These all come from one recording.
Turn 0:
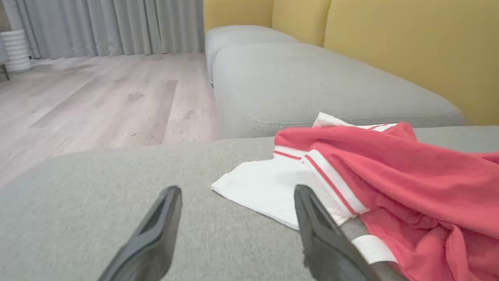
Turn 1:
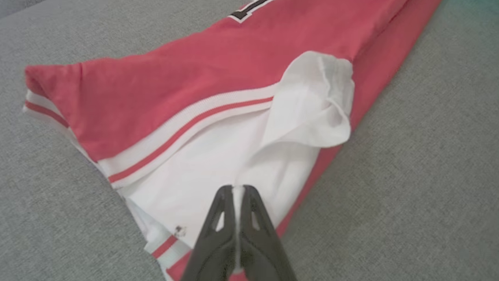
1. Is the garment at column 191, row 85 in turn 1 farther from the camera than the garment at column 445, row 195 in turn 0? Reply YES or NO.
NO.
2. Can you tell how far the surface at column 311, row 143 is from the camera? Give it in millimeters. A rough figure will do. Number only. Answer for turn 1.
123
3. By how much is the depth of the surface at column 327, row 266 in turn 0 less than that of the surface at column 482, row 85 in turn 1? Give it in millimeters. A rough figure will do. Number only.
168
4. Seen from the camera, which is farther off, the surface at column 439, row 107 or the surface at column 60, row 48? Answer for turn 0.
surface at column 60, row 48
